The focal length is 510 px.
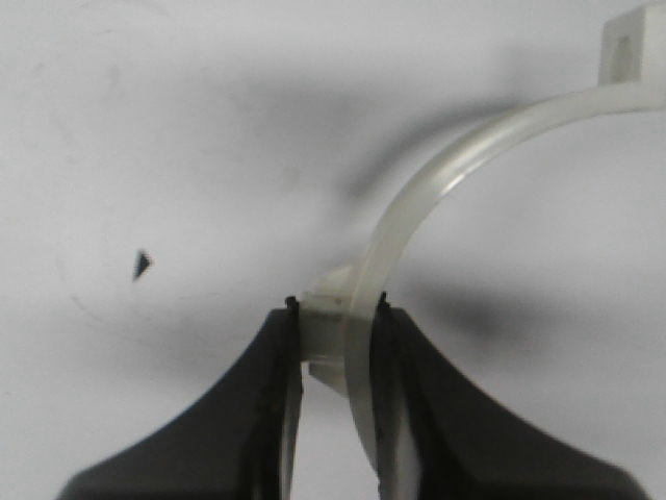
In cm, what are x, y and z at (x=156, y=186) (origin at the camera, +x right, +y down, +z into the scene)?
(-5.5, -1.2, 16.0)

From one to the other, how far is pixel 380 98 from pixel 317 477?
0.426 ft

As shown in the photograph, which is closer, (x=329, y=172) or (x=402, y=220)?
(x=402, y=220)

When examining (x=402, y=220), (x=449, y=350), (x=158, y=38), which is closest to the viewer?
(x=402, y=220)

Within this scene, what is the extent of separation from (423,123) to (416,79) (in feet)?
0.045

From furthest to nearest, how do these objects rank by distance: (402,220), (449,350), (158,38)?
(449,350), (158,38), (402,220)

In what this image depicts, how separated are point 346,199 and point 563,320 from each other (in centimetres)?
8.6

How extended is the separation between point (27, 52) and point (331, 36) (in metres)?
0.090

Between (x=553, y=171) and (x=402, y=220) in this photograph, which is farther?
(x=553, y=171)

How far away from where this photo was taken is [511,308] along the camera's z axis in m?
0.174

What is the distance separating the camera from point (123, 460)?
6.3 cm

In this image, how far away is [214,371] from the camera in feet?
0.556

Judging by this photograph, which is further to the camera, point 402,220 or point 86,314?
point 86,314

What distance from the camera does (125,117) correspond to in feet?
0.512

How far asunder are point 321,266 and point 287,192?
27 millimetres

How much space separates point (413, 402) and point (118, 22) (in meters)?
0.136

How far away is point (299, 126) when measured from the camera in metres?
0.160

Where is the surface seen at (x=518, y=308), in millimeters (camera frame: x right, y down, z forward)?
(63, 28, 175)

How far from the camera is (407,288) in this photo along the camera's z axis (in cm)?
17.1

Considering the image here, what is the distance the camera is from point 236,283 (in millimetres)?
166

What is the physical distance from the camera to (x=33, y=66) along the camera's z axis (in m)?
0.152

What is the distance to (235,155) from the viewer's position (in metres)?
0.160

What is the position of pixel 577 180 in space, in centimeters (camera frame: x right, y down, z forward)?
(8.0, -1.5, 16.9)
